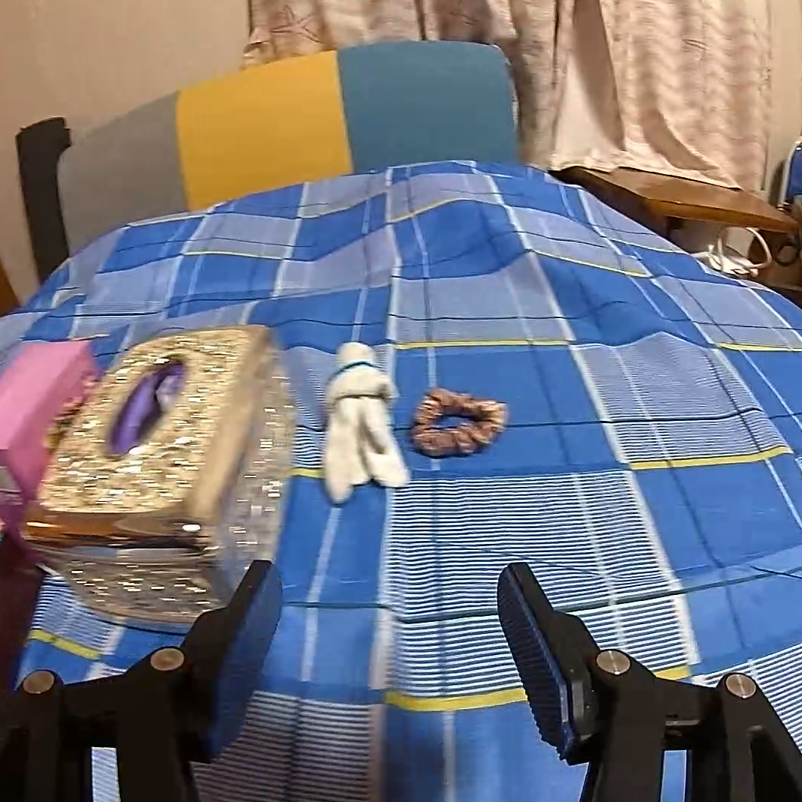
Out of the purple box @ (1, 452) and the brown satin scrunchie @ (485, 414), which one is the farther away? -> the brown satin scrunchie
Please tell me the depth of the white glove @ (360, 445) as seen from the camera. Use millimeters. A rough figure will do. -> 305 mm
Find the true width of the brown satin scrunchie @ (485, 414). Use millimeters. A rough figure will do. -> 59 mm
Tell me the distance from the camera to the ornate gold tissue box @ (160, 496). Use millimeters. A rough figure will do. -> 179 mm
